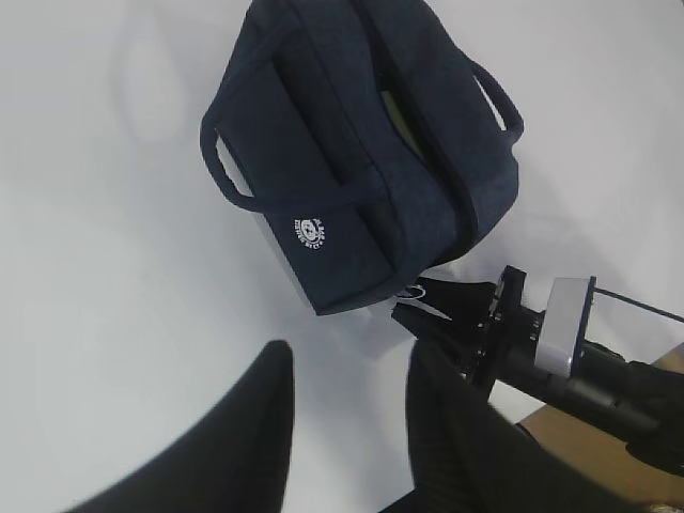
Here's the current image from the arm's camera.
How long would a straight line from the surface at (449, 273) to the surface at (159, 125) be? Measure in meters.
0.329 meters
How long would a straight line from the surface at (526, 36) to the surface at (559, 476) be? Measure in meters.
0.717 meters
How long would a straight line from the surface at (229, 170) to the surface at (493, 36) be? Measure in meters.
0.389 meters
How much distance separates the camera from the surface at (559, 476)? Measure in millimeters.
69 millimeters
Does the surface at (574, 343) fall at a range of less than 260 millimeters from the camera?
nope
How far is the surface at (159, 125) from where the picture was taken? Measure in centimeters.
50.5 centimeters
